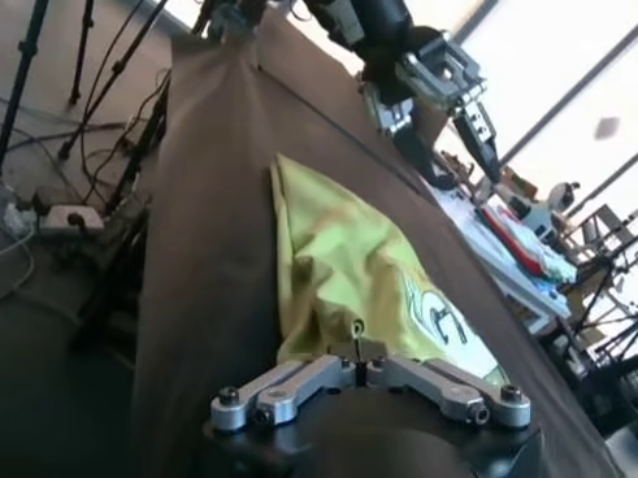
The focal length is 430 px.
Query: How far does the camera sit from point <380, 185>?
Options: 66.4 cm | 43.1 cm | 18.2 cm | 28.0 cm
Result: 66.4 cm
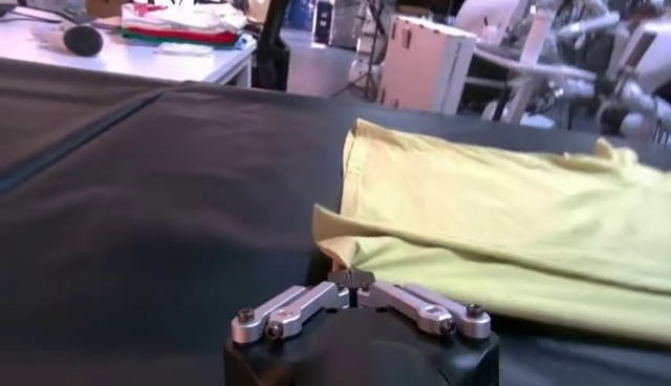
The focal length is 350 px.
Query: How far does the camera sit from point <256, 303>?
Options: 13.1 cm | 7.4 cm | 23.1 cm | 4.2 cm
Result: 23.1 cm
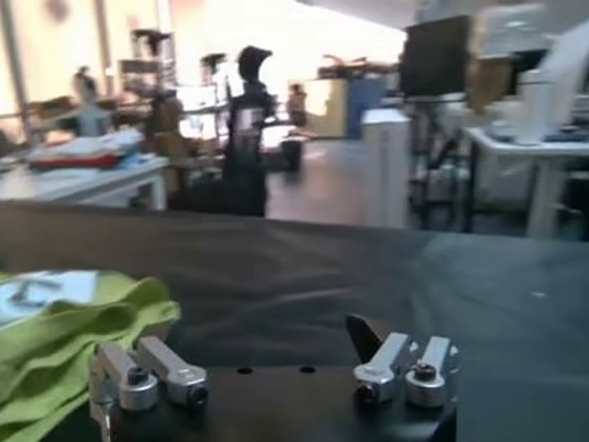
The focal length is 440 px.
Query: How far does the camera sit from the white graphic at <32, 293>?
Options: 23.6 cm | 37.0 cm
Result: 37.0 cm
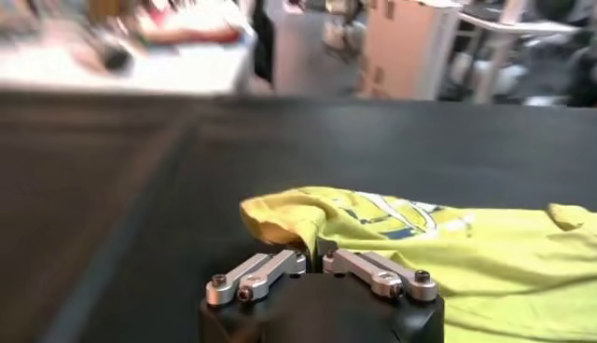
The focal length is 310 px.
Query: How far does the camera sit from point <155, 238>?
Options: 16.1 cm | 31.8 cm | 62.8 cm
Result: 31.8 cm
